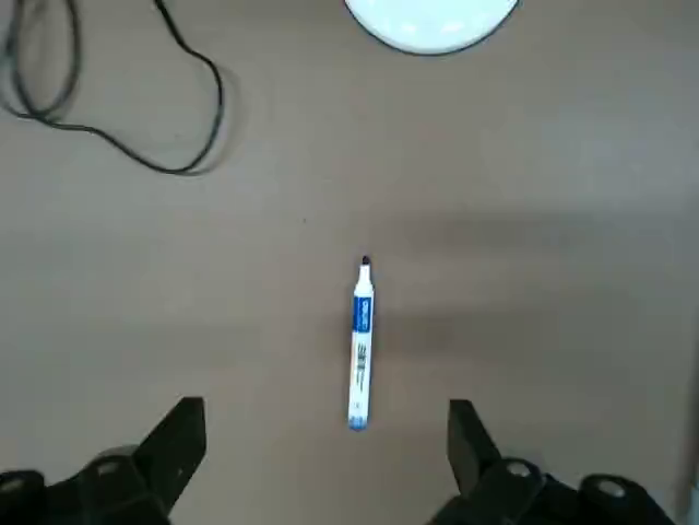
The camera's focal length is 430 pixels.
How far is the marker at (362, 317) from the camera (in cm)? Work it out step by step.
True size ≈ 13.5 cm
Endpoints: (357, 430), (366, 256)
Apparent size = sqrt((366 - 357)^2 + (430 - 256)^2) = 174 px
Depth = focal length * true size / apparent size = 430 * 13.5 / 174 = 33.4 cm
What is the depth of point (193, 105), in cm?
31.5
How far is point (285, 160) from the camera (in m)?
0.32
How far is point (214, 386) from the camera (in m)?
0.34
